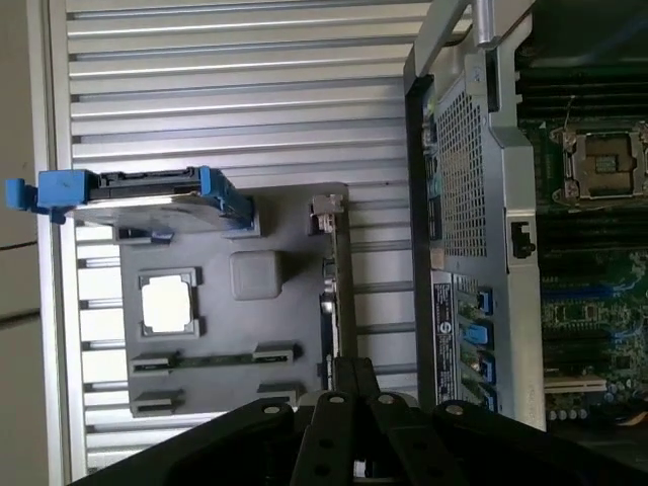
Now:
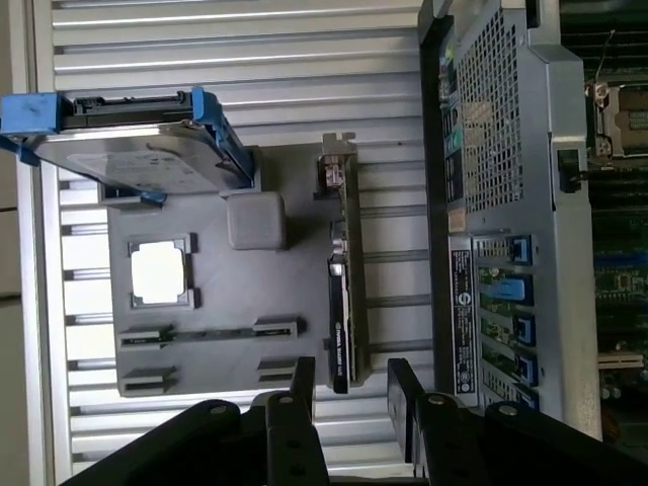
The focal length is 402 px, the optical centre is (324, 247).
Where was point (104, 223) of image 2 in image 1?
[117, 257]
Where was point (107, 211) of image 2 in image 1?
[120, 246]
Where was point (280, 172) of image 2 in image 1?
[277, 213]
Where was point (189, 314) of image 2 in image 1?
[195, 341]
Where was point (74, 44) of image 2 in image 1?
[89, 92]
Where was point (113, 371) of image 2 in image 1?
[126, 392]
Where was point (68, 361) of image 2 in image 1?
[84, 384]
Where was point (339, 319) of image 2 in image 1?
[330, 351]
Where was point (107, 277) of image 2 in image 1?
[120, 306]
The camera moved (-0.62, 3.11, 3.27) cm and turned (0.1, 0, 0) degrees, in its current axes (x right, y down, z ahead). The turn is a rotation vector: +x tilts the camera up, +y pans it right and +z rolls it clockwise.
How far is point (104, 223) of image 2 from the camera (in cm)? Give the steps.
Same point in image 1: (117, 257)
Lens distortion: small
Corrected for the turn = (117, 257) rotated by (-0.1, 0, 0) degrees = (117, 258)
Shift in y = 258 − 223 = 35 px
Pixels from centre = 258 − 247 = 11 px
Depth = (focal length × move down − pixels from centre × move ahead) / shift = (402 × 3.11 − 11 × 3.27) / 35 = (1250.22 − 35.97) / 35 = 1214.25 / 35 = 34.7 cm
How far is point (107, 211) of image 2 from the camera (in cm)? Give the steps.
Same point in image 1: (120, 246)
Lens distortion: small
Corrected for the turn = (120, 246) rotated by (-0.1, 0, 0) degrees = (120, 247)
Shift in y = 247 − 211 = 36 px
Pixels from centre = 247 − 247 = 0 px
Depth = (focal length × move down − pixels from centre × move ahead) / shift = (402 × 3.11 − 0 × 3.27) / 36 = (1250.22 − 0) / 36 = 1250.22 / 36 = 34.7 cm
